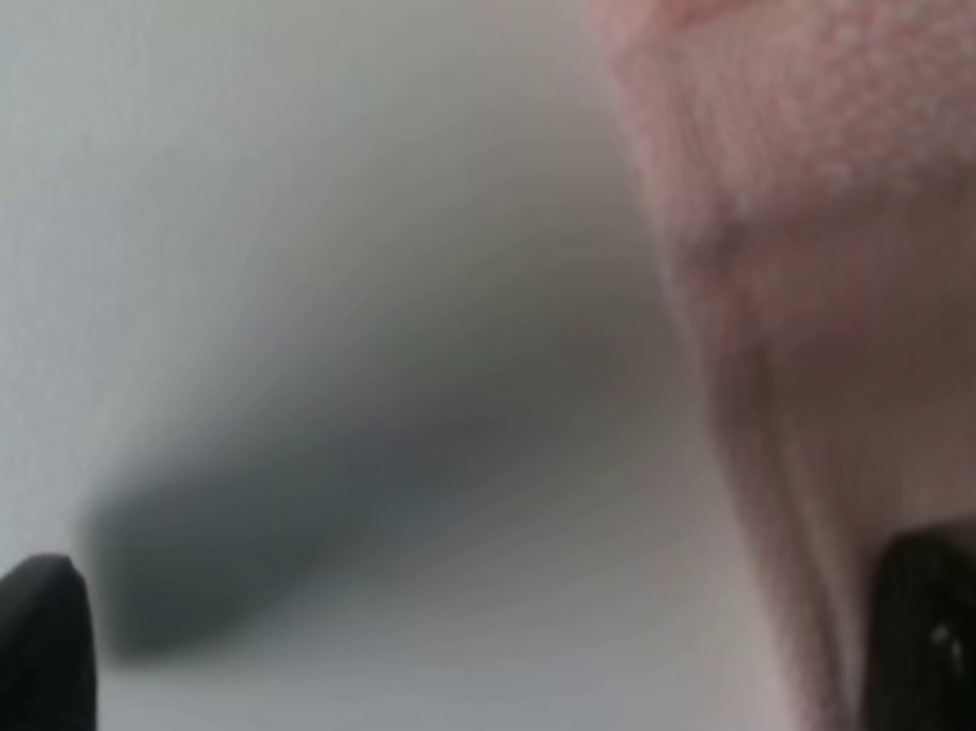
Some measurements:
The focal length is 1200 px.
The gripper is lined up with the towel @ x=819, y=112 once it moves 3 cm right and 5 cm up.
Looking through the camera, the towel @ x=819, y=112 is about 11 cm away.
